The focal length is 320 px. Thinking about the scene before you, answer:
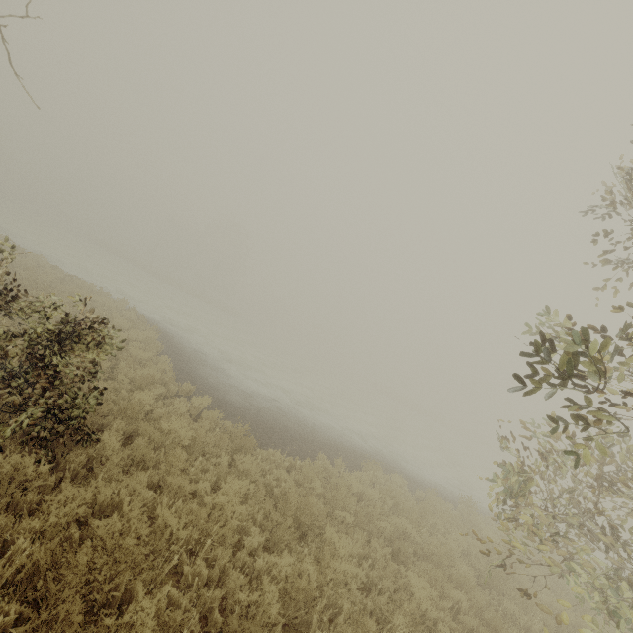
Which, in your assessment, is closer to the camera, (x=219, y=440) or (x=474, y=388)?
(x=219, y=440)

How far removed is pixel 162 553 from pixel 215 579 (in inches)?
34.5

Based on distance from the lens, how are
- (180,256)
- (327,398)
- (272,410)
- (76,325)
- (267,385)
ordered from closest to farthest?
(76,325) < (272,410) < (267,385) < (327,398) < (180,256)

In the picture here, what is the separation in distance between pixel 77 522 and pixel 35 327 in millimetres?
2826

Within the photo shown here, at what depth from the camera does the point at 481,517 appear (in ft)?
39.9

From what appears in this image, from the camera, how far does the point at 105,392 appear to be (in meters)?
7.55

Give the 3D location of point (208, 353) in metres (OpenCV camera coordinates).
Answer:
(-6.23, 2.14, 18.22)

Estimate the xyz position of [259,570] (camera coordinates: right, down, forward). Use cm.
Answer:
(-87, 388, 484)

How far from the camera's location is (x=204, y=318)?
3359 cm

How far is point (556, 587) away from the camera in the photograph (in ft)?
29.2

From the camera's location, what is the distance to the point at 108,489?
4637 mm

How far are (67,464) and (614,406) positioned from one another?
6.97m

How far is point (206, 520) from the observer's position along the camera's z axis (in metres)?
4.89

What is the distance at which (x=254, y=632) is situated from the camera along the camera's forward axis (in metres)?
3.44

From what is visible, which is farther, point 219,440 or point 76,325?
point 219,440

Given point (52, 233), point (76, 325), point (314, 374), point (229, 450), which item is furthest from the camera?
point (52, 233)

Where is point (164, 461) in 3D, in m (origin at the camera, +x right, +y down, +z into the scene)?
(-2.91, 2.77, 6.06)

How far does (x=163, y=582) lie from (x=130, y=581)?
0.71 meters

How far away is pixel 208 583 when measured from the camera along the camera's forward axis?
4.40 m

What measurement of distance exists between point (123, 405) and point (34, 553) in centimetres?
438

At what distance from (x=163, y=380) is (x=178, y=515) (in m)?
5.88

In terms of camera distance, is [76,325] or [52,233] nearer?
[76,325]
